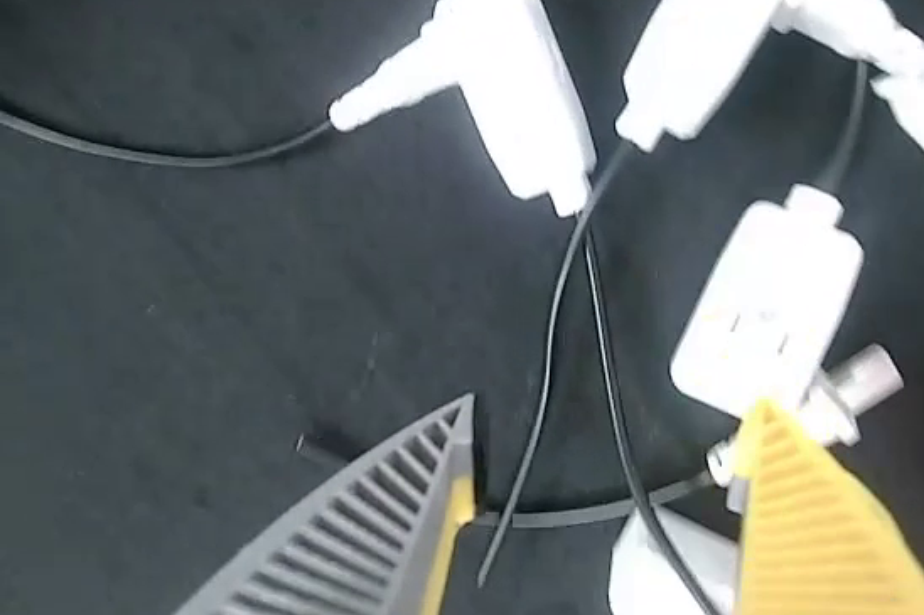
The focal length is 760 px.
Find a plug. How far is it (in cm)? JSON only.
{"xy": [773, 300], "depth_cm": 17.6}
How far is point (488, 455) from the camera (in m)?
0.220
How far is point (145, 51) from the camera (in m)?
0.209
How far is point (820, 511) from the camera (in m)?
0.088
